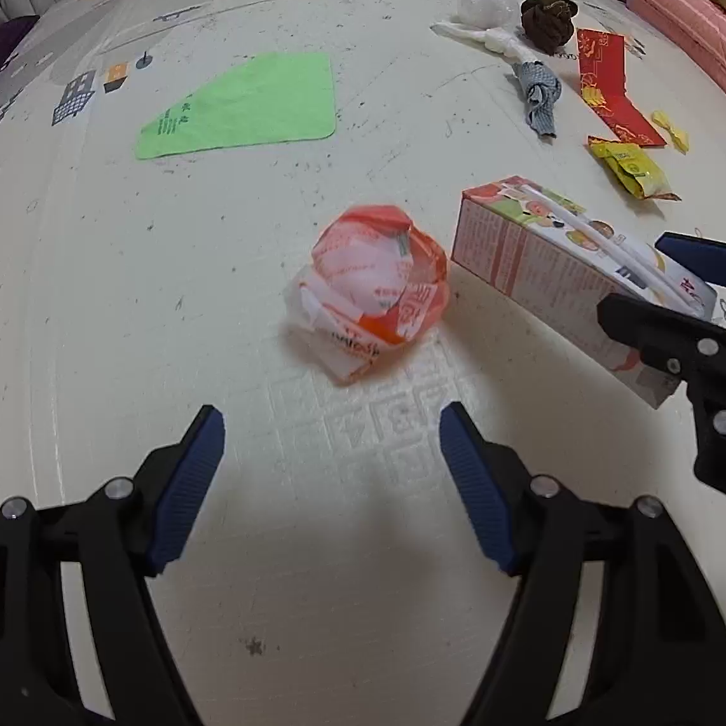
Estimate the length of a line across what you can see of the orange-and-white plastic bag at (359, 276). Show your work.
Physical span: about 6.4 cm
Edges: (324, 231), (410, 341)
Span in pixels = sqrt((410 - 324)^2 + (341 - 231)^2) = 140 px
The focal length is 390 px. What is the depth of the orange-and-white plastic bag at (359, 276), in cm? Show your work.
Depth = focal length * physical span / span in pixels = 390 * 6.4 / 140 = 17.8 cm
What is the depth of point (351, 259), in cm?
16.9
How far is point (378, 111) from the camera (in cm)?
29.2
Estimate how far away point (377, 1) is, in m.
0.372
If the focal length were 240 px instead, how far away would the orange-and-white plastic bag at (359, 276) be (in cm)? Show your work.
Depth = focal length * physical span / span in pixels = 240 * 6.4 / 140 = 11.0 cm
